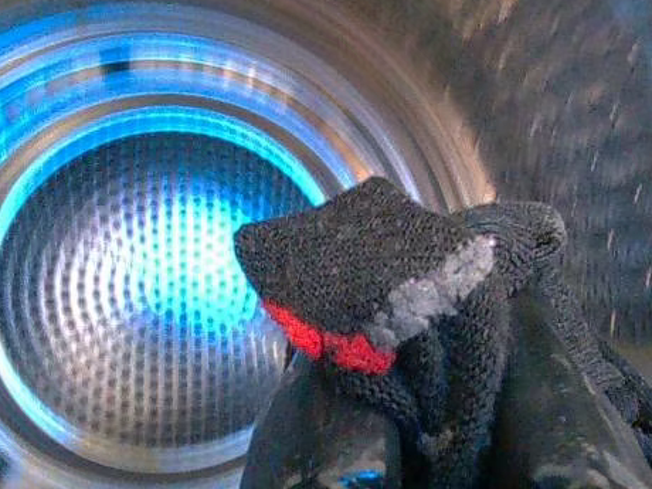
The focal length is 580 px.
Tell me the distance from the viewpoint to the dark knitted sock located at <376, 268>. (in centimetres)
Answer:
Estimated at 6 centimetres.
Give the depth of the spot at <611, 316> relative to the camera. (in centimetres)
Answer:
Estimated at 45 centimetres.
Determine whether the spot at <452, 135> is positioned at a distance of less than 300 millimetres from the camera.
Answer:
Nope
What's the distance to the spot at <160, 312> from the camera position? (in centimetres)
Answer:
55 centimetres.
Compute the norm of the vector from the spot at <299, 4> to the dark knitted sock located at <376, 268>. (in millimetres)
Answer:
It's about 549 millimetres.
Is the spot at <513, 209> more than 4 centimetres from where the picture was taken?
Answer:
Yep
